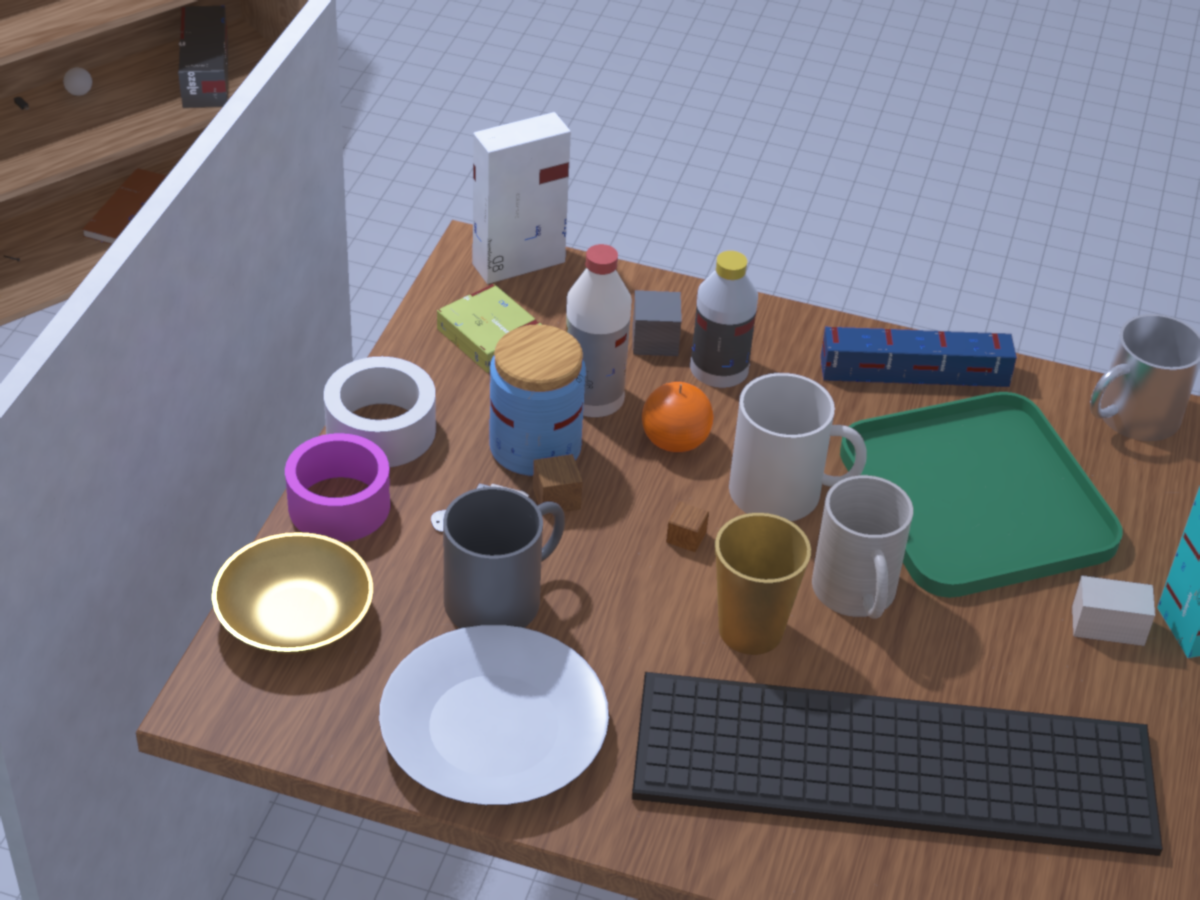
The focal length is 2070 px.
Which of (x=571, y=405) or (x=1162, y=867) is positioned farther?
(x=571, y=405)

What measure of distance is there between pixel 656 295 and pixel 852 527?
359 mm

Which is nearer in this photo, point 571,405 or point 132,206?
point 571,405

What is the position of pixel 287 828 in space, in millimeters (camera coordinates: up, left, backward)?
(-467, 385, -2546)

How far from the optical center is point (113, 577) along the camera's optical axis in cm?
193.8

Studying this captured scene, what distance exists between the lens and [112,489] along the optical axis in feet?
6.19

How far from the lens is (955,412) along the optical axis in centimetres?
205.9

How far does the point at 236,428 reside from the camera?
215.0 centimetres

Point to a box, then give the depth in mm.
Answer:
[520, 196], 2118 mm

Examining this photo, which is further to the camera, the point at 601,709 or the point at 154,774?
the point at 154,774

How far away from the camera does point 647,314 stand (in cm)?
208.2

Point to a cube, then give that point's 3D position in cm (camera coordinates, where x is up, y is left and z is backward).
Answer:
(656, 323), at (12.7, -5.7, -207.9)

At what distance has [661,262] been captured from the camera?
11.106 ft

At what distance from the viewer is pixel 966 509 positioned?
6.444ft

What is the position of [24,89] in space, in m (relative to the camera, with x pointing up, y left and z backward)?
(0.565, 0.903, -3.239)

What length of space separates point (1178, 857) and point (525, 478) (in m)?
0.69

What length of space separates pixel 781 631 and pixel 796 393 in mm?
248

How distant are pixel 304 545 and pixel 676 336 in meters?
0.46

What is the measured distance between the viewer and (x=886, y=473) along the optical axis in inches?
78.52
